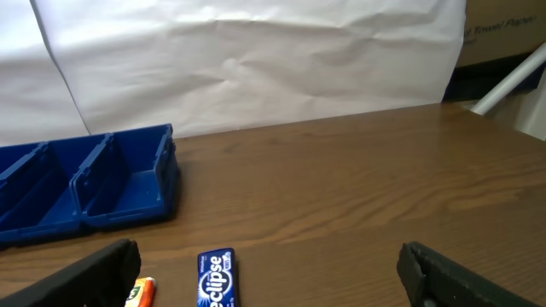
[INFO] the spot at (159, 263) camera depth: 12.4 inches.
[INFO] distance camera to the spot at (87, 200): 13.7 inches.
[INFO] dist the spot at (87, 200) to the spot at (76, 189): 0.9 inches.
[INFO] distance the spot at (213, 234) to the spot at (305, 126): 13.7 inches.
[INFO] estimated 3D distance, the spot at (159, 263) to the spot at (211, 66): 14.6 inches.
